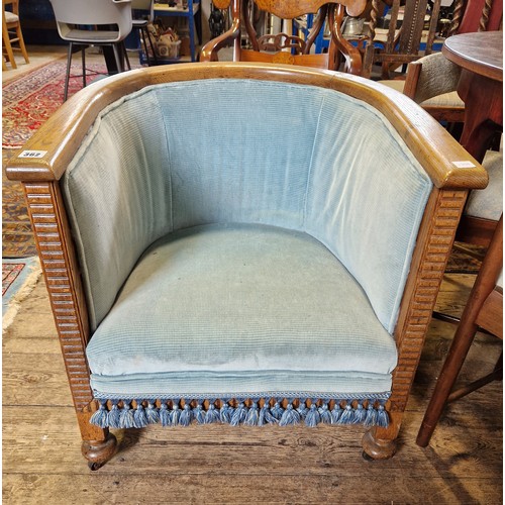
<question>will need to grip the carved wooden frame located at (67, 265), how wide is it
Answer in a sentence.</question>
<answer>It measures about 65.0 centimeters.</answer>
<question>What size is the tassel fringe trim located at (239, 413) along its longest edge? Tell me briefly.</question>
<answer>50.2 centimeters end to end.</answer>
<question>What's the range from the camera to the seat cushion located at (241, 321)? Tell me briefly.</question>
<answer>Looks like 113.0 centimeters.</answer>
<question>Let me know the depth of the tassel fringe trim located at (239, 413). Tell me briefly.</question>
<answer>Depth: 120.2 centimeters.</answer>
